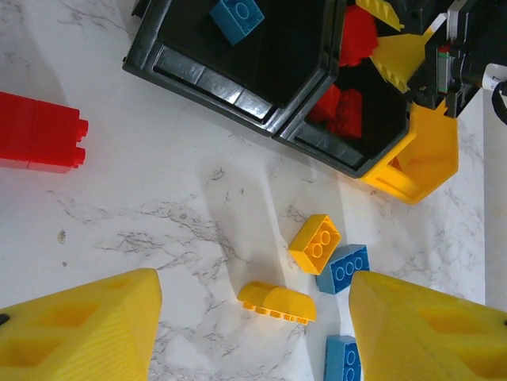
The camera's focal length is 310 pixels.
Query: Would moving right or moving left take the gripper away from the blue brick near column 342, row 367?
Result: left
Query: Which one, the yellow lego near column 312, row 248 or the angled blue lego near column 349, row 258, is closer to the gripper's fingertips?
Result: the yellow lego
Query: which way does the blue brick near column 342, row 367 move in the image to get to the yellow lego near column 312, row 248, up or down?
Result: up
